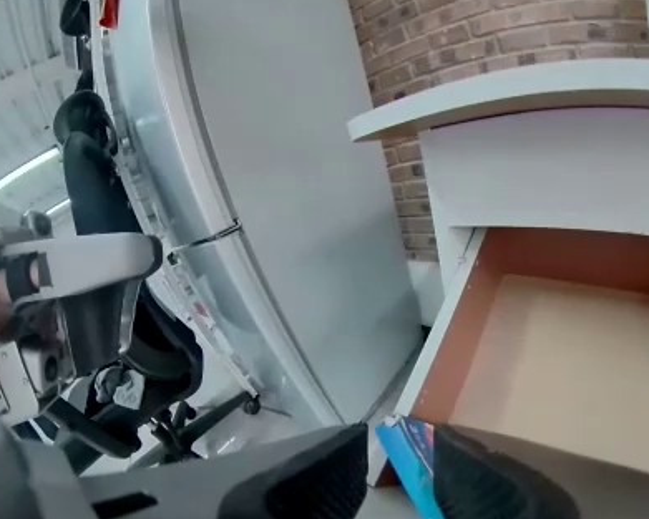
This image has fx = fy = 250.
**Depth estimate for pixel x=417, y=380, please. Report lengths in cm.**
16.2 cm

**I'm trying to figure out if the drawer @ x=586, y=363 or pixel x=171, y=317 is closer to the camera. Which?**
The drawer @ x=586, y=363

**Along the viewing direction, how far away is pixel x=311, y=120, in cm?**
56.0 cm

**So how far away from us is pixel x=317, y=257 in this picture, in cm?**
58.4 cm

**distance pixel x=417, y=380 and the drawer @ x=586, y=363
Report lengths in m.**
0.179 m

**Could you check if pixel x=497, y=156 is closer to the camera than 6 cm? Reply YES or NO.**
NO

